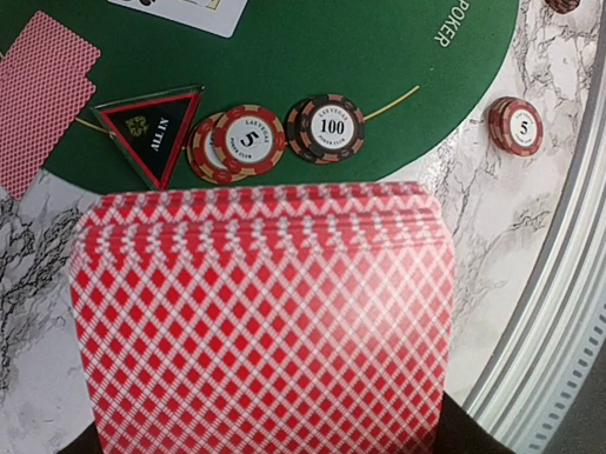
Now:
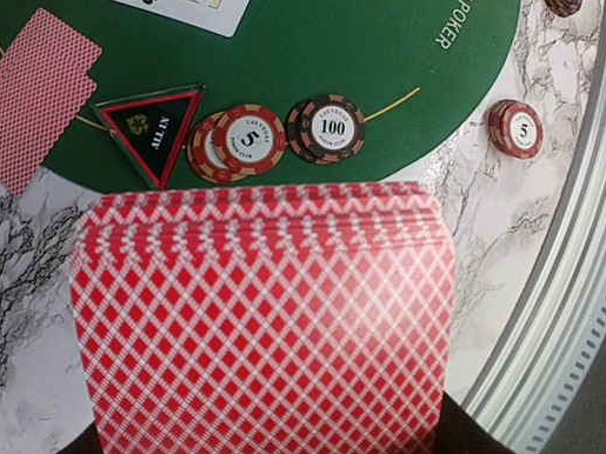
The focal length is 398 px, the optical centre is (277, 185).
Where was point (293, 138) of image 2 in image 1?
[293, 138]
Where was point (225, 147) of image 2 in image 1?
[224, 148]
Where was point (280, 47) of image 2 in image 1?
[279, 47]
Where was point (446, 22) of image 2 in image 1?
[445, 20]
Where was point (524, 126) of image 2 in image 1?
[524, 123]
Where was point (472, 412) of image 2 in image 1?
[473, 413]
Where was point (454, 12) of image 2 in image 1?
[453, 10]
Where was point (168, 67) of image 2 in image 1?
[167, 68]
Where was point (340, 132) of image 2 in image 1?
[340, 131]
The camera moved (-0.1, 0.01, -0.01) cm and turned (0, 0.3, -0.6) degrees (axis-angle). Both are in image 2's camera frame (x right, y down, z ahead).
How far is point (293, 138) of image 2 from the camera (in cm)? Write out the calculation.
Same point in image 1: (293, 138)
Lens distortion: small
Corrected for the turn = (293, 138) rotated by (0, -0.3, 0.6) degrees = (291, 138)
Disparity in x = 291 - 293 = -2 px, too small to triangulate
Depth ≈ 23.0 cm
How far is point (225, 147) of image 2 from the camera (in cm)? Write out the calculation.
Same point in image 1: (224, 148)
Lens distortion: small
Corrected for the turn = (224, 148) rotated by (0, -0.3, 0.6) degrees = (222, 147)
Disparity in x = 222 - 225 = -3 px, too small to triangulate
Depth ≈ 21.8 cm
